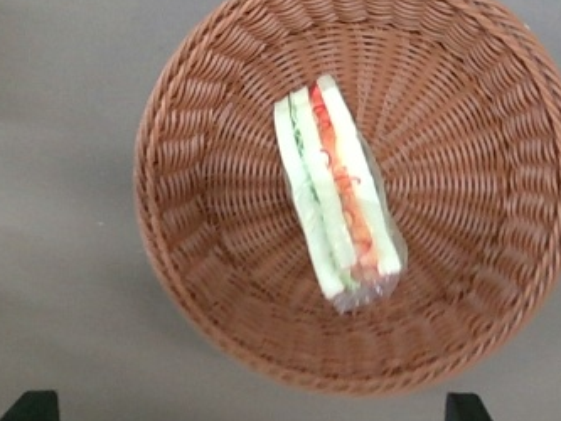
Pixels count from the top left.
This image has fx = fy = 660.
Q1. Hooking the basket at pixel x=487, y=83 and towing it rightward across the picture would take it which way, toward the centre or away from the centre?
A1. away from the centre

Q2. Which way does the basket at pixel x=487, y=83 travel if it's shoved inward, toward the photo's middle, right or left?
A2. left

